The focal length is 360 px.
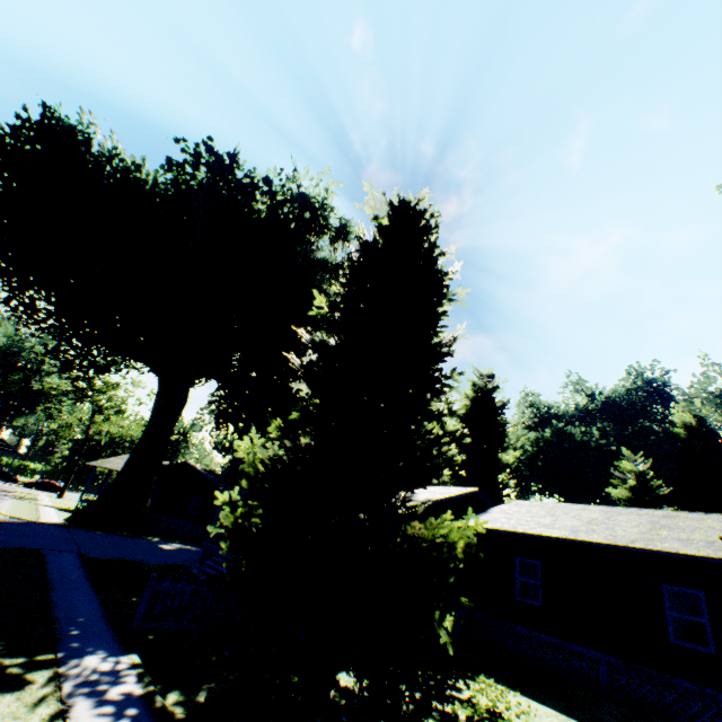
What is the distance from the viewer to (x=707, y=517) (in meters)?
14.9

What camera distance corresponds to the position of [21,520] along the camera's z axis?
71.3ft

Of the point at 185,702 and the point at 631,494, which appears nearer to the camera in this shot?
the point at 185,702

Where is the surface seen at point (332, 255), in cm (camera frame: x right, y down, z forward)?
(-332, -1218, 4169)

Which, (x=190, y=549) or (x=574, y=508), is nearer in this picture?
(x=574, y=508)

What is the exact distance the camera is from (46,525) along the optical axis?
21859 millimetres

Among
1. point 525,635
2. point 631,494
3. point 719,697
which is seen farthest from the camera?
point 631,494

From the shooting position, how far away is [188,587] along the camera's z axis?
9180 mm

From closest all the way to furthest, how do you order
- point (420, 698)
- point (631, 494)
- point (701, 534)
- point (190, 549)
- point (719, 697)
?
point (420, 698), point (719, 697), point (701, 534), point (190, 549), point (631, 494)

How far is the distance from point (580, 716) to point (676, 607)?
14.1 meters

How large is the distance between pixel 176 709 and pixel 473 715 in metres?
6.18

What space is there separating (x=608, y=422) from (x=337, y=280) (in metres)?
48.7

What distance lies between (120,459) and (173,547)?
23409 mm

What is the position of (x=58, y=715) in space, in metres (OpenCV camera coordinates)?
(-4.11, 4.82, 4.90)

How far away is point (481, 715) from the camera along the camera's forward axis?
26.7 ft

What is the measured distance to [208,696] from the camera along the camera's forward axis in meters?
6.34

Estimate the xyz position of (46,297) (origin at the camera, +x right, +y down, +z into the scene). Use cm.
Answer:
(-2196, -446, 2523)

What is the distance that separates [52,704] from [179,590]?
406 cm

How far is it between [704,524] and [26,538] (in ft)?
94.4

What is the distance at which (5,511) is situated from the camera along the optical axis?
2355 centimetres

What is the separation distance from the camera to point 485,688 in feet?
32.7

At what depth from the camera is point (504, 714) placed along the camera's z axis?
848 cm

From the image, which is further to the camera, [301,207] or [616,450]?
[616,450]
